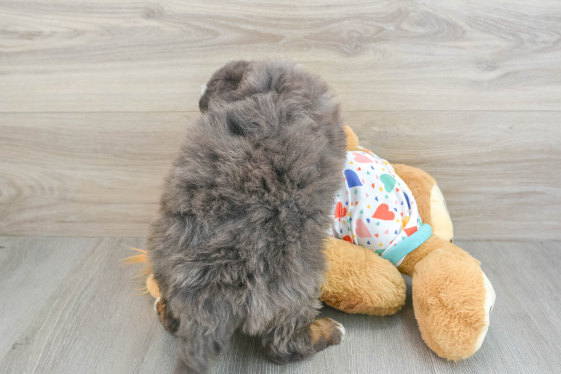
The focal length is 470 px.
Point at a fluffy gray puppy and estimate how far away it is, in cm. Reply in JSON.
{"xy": [251, 216], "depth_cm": 38.6}
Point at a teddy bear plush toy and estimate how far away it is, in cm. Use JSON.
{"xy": [397, 247], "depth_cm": 49.3}
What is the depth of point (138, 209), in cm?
66.4
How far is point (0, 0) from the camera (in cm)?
56.7
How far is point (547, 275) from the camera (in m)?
0.584
